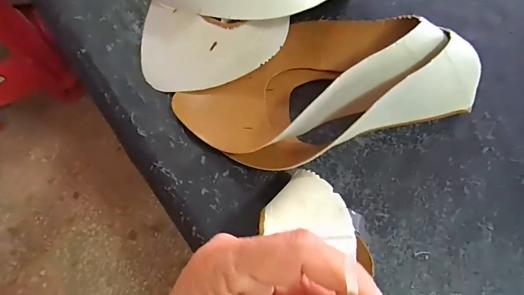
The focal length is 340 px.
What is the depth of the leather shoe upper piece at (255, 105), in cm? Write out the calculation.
Edge pixels: (186, 128), (465, 39)
Actual size ≈ 27.8 cm
Apparent size = √((465 - 186)² + (128 - 39)²) = 293 px
Depth = focal length × actual size / apparent size = 340 × 27.8 / 293 = 32.3 cm
